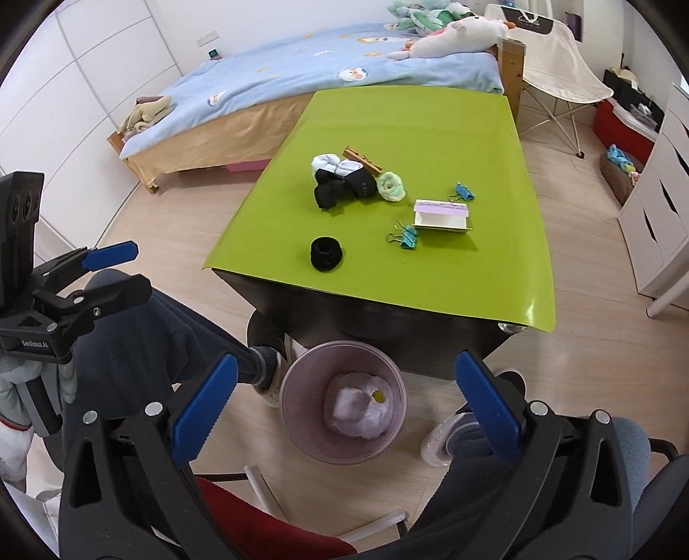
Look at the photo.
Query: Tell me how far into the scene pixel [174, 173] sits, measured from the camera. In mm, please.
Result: Pixel [174, 173] sits about 1421 millimetres away.
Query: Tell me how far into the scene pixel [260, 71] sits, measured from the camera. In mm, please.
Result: Pixel [260, 71] sits about 894 millimetres away.
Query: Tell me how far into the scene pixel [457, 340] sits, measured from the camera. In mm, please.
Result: Pixel [457, 340] sits about 305 millimetres away.
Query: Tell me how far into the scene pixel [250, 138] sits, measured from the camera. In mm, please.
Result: Pixel [250, 138] sits about 828 millimetres away.
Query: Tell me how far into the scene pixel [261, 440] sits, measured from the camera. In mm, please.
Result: Pixel [261, 440] sits about 556 millimetres away.
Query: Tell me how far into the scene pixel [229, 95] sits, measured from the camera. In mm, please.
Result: Pixel [229, 95] sits about 702 millimetres away.
